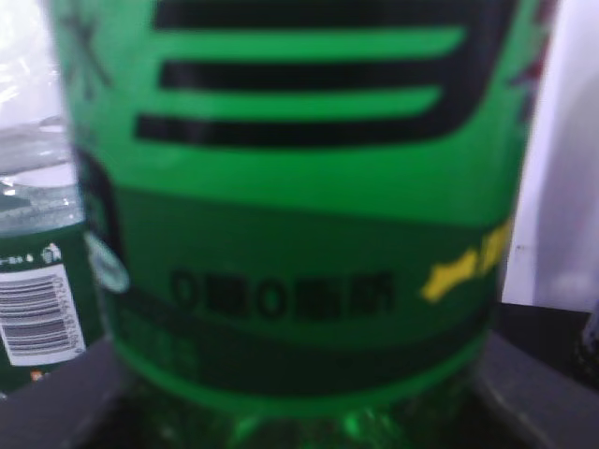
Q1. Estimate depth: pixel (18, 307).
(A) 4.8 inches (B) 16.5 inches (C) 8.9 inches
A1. A

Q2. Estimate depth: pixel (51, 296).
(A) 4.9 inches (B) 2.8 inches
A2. A

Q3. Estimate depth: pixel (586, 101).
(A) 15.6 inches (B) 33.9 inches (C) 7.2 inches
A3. C

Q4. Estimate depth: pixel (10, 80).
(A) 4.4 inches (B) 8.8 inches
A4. B

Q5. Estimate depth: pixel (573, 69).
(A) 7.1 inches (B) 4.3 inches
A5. A

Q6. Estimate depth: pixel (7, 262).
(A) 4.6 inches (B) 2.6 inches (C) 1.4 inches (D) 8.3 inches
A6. A

